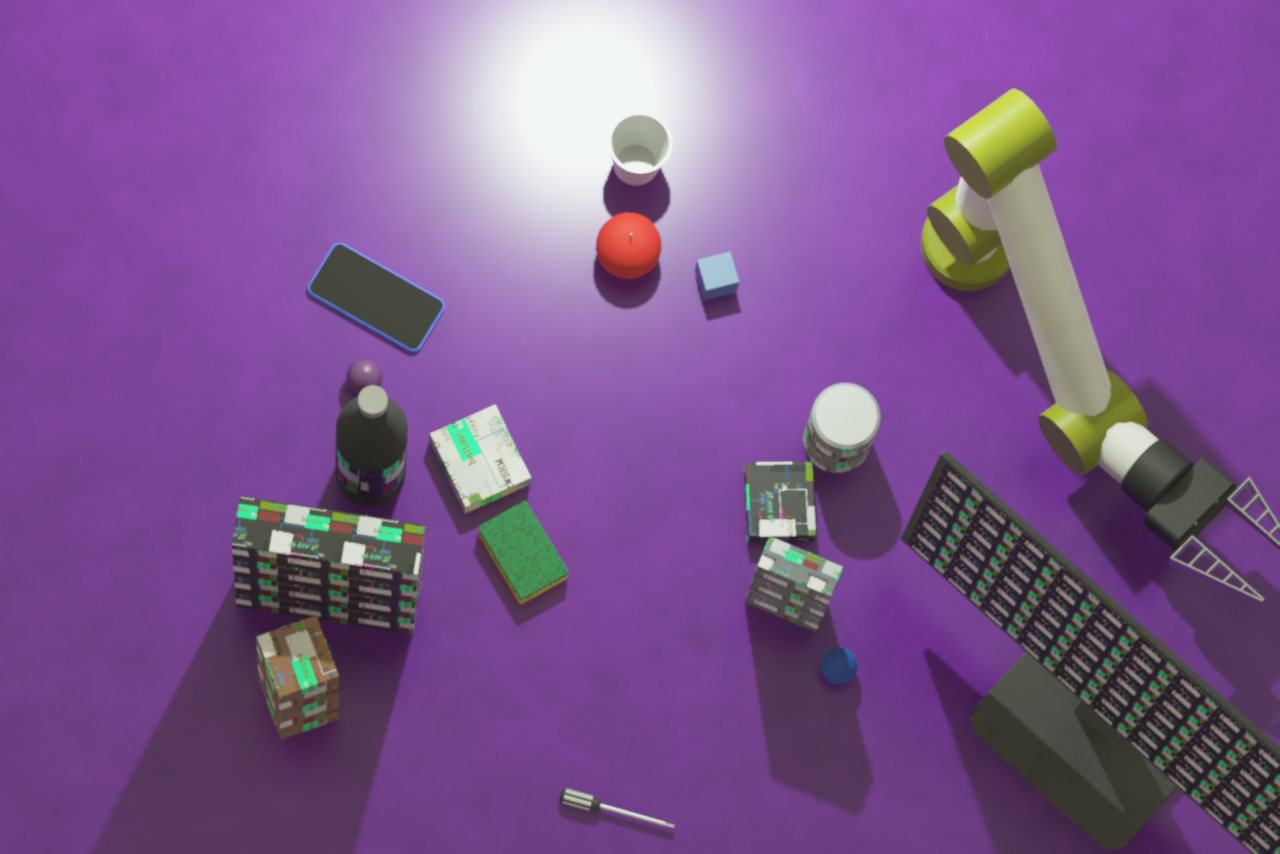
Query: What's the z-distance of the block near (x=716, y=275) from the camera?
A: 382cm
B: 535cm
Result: B: 535cm
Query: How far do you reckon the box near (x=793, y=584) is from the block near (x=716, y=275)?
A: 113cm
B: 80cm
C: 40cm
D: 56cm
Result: C: 40cm
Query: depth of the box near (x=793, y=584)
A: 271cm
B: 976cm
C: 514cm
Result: C: 514cm
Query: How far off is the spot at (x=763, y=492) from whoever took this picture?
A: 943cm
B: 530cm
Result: B: 530cm
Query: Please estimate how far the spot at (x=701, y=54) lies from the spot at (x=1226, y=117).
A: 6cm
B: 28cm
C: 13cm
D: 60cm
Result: D: 60cm
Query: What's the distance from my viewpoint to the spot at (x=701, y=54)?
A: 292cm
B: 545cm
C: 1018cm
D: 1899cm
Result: B: 545cm
